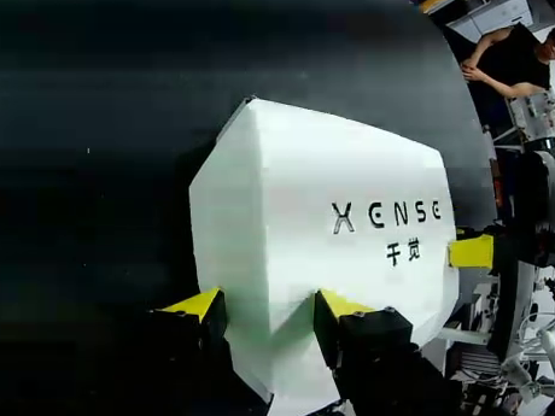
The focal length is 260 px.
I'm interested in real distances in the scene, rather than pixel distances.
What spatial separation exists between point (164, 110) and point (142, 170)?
3.7 cm

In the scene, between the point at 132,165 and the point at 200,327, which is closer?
the point at 200,327

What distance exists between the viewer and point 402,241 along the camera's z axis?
14.2cm

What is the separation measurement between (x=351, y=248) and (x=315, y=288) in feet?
0.091

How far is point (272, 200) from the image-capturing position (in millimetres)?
100

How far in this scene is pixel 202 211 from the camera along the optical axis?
0.395 ft

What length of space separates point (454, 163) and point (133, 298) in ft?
1.341

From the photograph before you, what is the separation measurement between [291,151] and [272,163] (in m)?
0.012

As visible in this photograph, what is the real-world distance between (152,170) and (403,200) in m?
0.148

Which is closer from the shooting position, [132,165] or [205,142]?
[132,165]

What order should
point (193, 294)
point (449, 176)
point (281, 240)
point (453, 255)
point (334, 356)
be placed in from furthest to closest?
point (449, 176) > point (453, 255) > point (193, 294) > point (281, 240) > point (334, 356)

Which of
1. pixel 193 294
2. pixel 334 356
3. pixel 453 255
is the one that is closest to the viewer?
pixel 334 356

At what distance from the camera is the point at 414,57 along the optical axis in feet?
1.022

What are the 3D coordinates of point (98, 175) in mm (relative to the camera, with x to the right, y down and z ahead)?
(-90, -16, 104)

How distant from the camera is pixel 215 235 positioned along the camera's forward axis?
0.373 feet

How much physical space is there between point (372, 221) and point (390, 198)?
2.4 cm

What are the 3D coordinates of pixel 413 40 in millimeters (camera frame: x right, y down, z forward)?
(244, -295, 333)

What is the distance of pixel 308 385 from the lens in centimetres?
10.0

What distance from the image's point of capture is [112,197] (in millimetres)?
108

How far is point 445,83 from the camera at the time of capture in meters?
0.374

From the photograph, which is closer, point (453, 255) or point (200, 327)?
point (200, 327)

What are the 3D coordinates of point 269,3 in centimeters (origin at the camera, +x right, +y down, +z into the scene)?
(-0.6, -18.6, 17.7)

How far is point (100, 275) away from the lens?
0.327 ft
